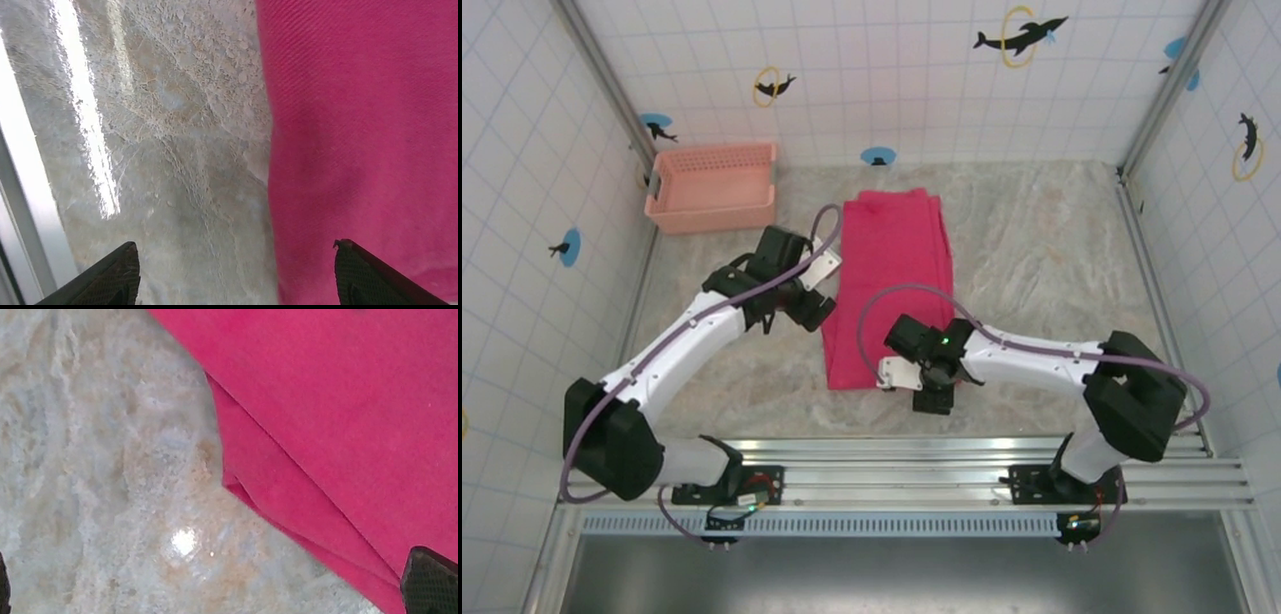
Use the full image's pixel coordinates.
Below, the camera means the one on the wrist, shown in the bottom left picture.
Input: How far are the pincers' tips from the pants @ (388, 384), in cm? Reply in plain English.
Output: About 17.8 centimetres.
